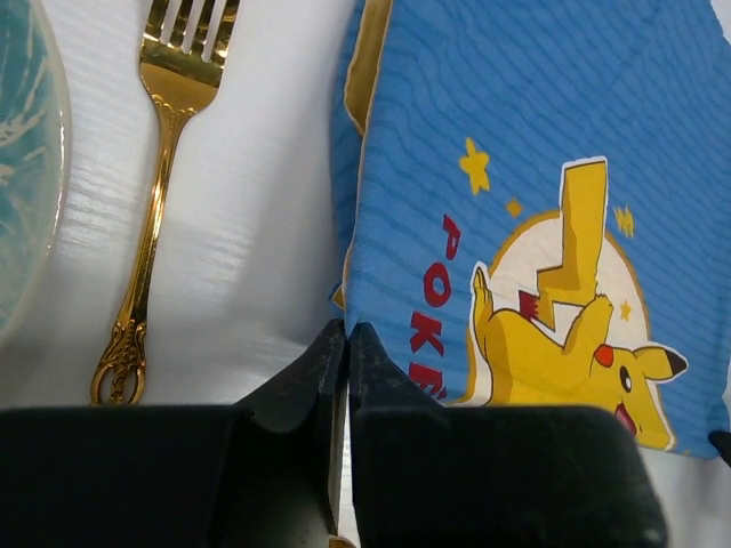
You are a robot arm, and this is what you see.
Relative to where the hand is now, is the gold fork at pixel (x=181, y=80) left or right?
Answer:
Left, as far as I can tell.
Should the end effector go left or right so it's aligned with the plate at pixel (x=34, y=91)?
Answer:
Left, that's it.
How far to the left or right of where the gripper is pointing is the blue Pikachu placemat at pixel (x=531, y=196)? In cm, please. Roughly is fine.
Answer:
10 cm right or so.
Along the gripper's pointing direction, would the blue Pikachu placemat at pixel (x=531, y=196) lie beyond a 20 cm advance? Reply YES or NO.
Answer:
NO
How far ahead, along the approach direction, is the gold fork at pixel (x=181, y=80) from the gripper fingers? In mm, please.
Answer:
It's 68 mm.
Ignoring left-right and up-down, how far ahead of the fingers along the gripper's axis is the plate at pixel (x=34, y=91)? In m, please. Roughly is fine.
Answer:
0.04 m along the approach axis.
